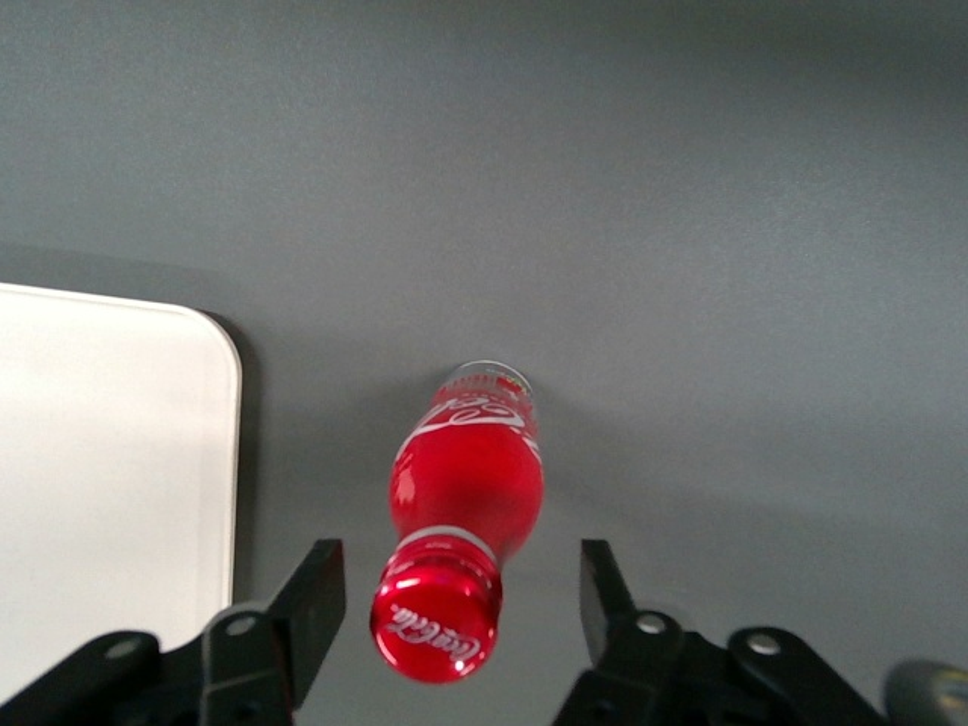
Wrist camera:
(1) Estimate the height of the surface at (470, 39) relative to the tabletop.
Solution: roughly 0 in
